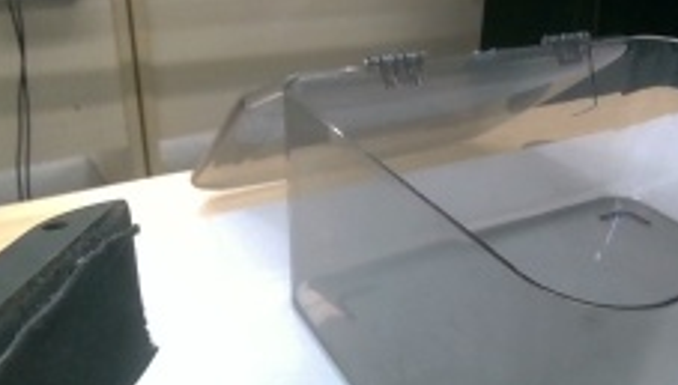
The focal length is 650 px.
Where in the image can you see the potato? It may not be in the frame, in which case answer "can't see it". can't see it
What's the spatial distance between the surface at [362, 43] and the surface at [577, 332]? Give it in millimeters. 1591
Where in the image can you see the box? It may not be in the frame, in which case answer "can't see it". [515, 320]
